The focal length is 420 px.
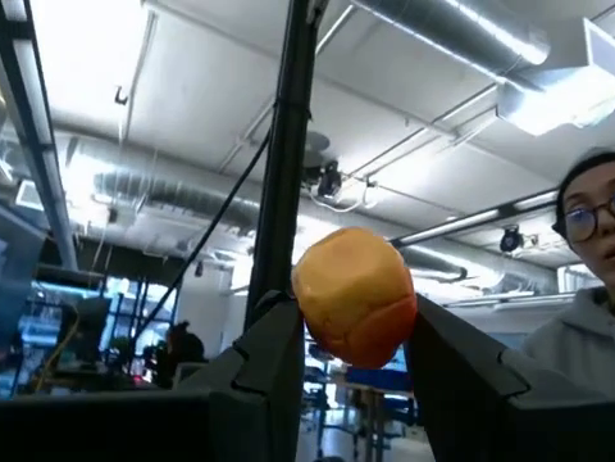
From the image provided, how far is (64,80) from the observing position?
3.29 m

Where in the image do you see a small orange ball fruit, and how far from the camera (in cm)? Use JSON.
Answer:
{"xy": [352, 295], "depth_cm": 9.0}

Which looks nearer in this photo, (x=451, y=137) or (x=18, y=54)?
(x=18, y=54)

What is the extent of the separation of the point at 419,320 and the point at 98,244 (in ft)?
19.01

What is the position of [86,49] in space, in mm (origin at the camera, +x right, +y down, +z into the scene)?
(-1570, -1289, 2963)

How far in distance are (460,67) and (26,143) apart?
2.97m

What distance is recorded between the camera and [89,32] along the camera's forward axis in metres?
2.81

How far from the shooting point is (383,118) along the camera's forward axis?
353.3 centimetres

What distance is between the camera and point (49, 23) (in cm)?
275.2

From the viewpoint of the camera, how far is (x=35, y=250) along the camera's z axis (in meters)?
1.25

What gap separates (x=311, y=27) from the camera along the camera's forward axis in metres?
0.54

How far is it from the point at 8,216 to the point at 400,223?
4.81 m

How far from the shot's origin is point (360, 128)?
3.69 meters

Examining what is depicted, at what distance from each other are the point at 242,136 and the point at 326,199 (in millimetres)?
1321

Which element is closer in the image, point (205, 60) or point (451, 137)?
point (205, 60)

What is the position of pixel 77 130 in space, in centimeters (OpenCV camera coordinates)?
(-218.1, -95.5, 395.6)

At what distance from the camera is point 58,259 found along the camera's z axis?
5046 mm
